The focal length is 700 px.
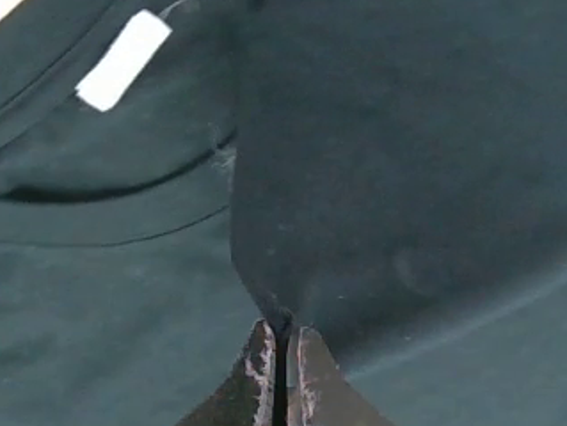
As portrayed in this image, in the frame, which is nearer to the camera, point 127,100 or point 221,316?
point 127,100

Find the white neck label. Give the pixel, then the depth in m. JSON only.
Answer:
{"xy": [125, 61], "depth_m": 0.226}

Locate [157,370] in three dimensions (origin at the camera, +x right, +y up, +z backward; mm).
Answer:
(-55, -69, -304)

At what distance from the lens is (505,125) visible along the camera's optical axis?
0.272 metres

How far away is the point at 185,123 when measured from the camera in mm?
244

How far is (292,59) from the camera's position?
246 millimetres

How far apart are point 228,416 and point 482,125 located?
206 mm

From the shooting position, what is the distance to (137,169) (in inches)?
9.79

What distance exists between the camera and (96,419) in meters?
0.309

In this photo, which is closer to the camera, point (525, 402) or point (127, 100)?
point (127, 100)

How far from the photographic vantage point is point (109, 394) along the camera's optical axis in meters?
0.303

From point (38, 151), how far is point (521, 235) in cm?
17.7

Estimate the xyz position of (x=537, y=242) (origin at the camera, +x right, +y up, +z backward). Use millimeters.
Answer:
(97, -11, -264)

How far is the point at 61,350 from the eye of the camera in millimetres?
282

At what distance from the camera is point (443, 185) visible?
0.861 ft

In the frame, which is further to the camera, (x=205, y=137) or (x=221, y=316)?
(x=221, y=316)

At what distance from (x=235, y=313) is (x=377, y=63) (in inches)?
4.71
